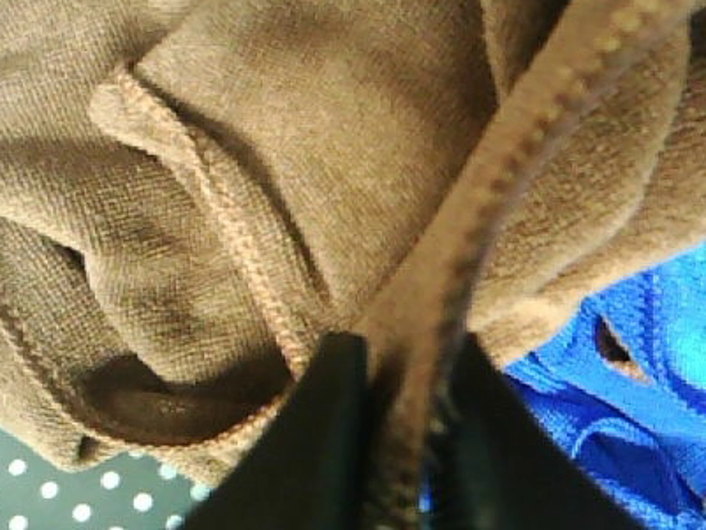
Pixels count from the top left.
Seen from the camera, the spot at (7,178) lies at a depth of 184 millimeters.
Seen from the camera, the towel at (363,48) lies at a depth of 157 millimeters.
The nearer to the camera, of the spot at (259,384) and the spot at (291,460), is the spot at (291,460).
